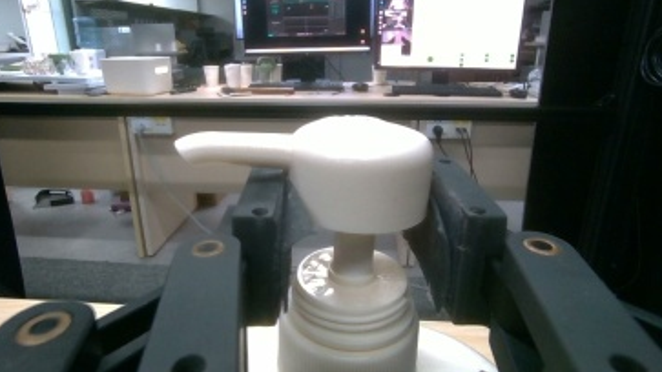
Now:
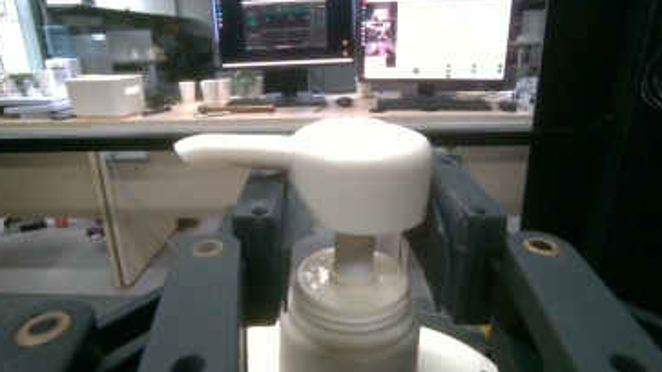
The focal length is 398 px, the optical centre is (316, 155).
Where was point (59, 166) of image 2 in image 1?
[92, 140]
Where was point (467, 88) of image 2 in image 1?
[480, 78]
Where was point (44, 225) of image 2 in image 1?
[72, 201]
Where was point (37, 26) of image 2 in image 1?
[67, 18]
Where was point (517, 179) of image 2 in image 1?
[525, 164]
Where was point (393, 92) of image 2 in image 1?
[407, 80]
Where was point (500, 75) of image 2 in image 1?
[512, 65]
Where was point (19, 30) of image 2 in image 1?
[50, 21]
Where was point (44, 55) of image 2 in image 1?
[72, 46]
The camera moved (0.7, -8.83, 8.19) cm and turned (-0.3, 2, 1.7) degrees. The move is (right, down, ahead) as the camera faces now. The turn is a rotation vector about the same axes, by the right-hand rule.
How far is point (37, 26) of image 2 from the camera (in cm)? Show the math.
In image 1: (67, 18)
Lens distortion: small
With the camera's turn undone = (67, 18) rotated by (0.3, -2, -1.7) degrees = (43, 20)
Shift in x = 43 - 37 = 6 px, too small to triangulate
Estimated depth ≈ 437.0 cm
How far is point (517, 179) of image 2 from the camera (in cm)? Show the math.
In image 1: (525, 164)
Lens distortion: small
With the camera's turn undone = (525, 164) rotated by (0.3, -2, -1.7) degrees = (508, 156)
Shift in y = 156 - 179 = -23 px
Pixels from centre = 156 - 155 = 1 px
Depth = (focal length × move down - pixels from centre × move ahead) / shift = (398 × (-8.83) - 1 × 8.19) / (-23) = (-3514.34 - 8.19) / (-23) = -3522.53 / (-23) = 153.2 cm
